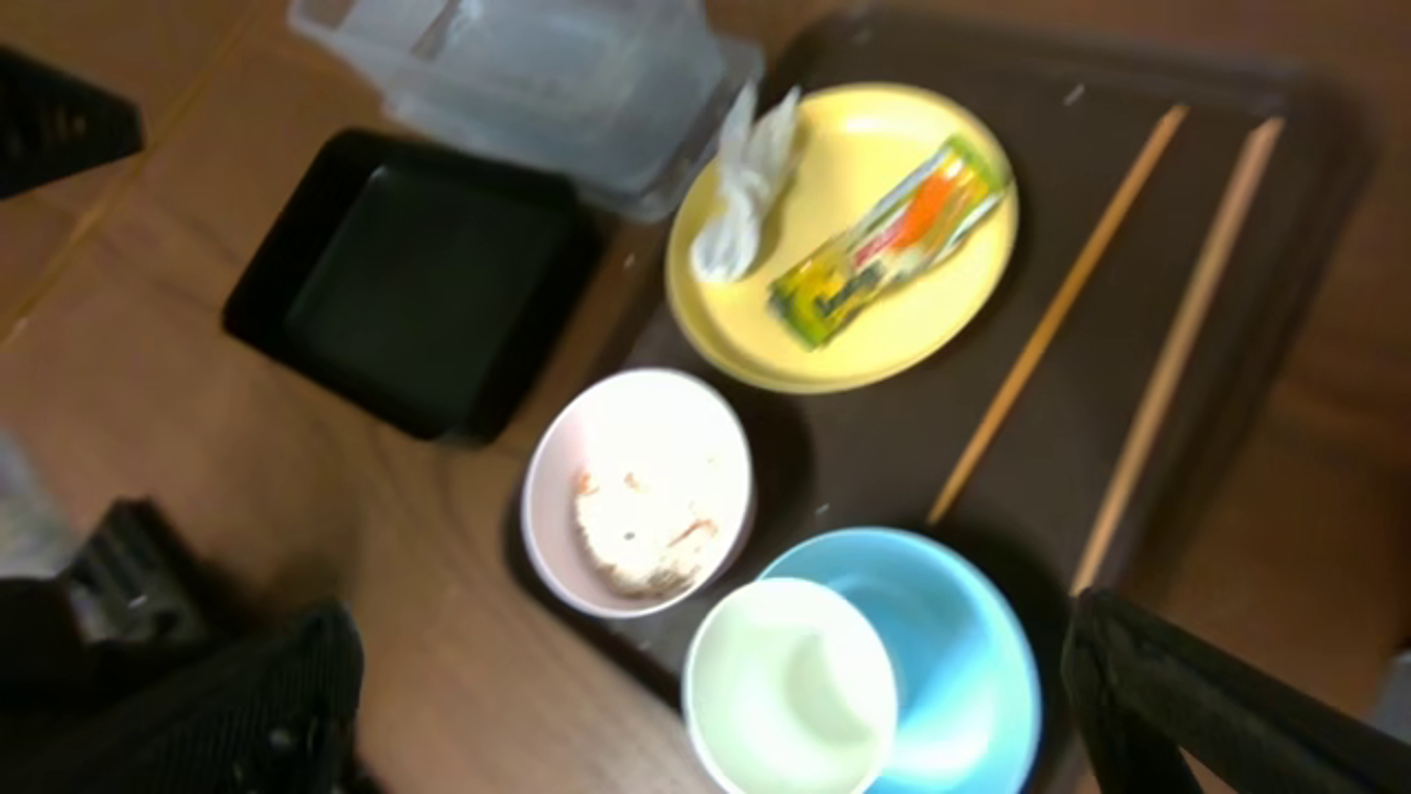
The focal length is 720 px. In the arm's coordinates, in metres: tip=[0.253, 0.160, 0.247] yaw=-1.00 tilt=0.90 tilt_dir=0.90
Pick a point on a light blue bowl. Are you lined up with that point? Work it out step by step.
Light blue bowl: pixel (942, 618)
Going straight down, the gripper lands at: (913, 690)
Error right in the picture: about 0.016 m
Error up in the picture: about 0.028 m
Picture right, in the arm's axes = (cos(yaw), sin(yaw)) = (cos(-1.00), sin(-1.00)) = (0.540, -0.841)
Picture up, in the arm's axes = (-sin(yaw), cos(yaw)) = (0.841, 0.540)
Move = error right * picture right + error up * picture up = 0.016 * (0.540, -0.841) + 0.028 * (0.841, 0.540) = (0.032, 0.002) m
Goal = tip + move = (0.253, 0.160) + (0.032, 0.002) = (0.285, 0.162) m
Distance to move = sqrt(0.032^2 + 0.002^2) = 0.032 m
Lined up (within 0.02 m)? 0.032 >= 0.02, so no
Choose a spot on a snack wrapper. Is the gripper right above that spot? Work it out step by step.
Snack wrapper: pixel (913, 228)
Going straight down, the gripper lands at: (913, 690)
Error right in the picture: about 0.024 m
Error up in the picture: about 0.223 m
Picture right, in the arm's axes = (cos(yaw), sin(yaw)) = (cos(-1.00), sin(-1.00)) = (0.540, -0.841)
Picture up, in the arm's axes = (-sin(yaw), cos(yaw)) = (0.841, 0.540)
Move = error right * picture right + error up * picture up = 0.024 * (0.540, -0.841) + 0.223 * (0.841, 0.540) = (0.201, 0.100) m
Goal = tip + move = (0.253, 0.160) + (0.201, 0.100) = (0.454, 0.260) m
Distance to move = sqrt(0.201^2 + 0.100^2) = 0.225 m
Lined up (within 0.02 m)? 0.225 >= 0.02, so no
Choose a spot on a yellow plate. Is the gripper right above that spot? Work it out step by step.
Yellow plate: pixel (874, 129)
Going straight down, the gripper lands at: (913, 690)
Error right in the picture: about 0.010 m, ignoring height (the point only appears left of the landing spot because of the viewpoint)
Error up in the picture: about 0.294 m
Picture right, in the arm's axes = (cos(yaw), sin(yaw)) = (cos(-1.00), sin(-1.00)) = (0.540, -0.841)
Picture up, in the arm's axes = (-sin(yaw), cos(yaw)) = (0.841, 0.540)
Move = error right * picture right + error up * picture up = 0.010 * (0.540, -0.841) + 0.294 * (0.841, 0.540) = (0.253, 0.150) m
Goal = tip + move = (0.253, 0.160) + (0.253, 0.150) = (0.506, 0.310) m
Distance to move = sqrt(0.253^2 + 0.150^2) = 0.294 m
Lined up (within 0.02 m)? 0.294 >= 0.02, so no
